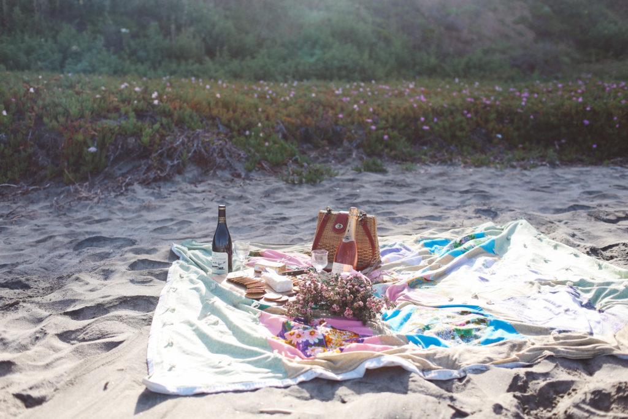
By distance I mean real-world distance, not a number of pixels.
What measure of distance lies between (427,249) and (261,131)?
423 cm

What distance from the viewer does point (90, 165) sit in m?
6.79

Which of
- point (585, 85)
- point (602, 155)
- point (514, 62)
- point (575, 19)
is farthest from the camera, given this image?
point (575, 19)

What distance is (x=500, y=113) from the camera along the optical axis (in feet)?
32.4

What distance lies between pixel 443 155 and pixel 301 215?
148 inches

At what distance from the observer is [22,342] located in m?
3.01

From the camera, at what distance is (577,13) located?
19.2 metres

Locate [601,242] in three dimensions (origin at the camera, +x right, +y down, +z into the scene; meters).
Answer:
(2.55, 0.29, 4.75)

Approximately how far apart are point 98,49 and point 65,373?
1048 centimetres

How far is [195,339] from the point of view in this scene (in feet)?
9.55

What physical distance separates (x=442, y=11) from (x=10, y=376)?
18966mm

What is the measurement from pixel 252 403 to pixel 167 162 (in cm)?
535

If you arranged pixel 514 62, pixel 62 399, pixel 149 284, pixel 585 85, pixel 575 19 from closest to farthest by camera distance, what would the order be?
pixel 62 399 < pixel 149 284 < pixel 585 85 < pixel 514 62 < pixel 575 19

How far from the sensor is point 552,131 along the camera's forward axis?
9.53 metres

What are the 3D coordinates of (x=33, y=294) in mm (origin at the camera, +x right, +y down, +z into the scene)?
(-1989, 600, 3801)

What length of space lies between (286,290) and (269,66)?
9.42 m

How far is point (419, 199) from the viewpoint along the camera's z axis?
6.70 meters

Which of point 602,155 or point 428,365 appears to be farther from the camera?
point 602,155

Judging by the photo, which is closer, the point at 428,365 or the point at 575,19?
the point at 428,365

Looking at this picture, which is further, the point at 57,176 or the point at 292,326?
the point at 57,176

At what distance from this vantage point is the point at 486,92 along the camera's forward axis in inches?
424

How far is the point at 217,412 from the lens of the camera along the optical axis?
2275mm

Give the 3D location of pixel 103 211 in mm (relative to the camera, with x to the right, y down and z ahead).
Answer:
(-2382, 21, 6062)
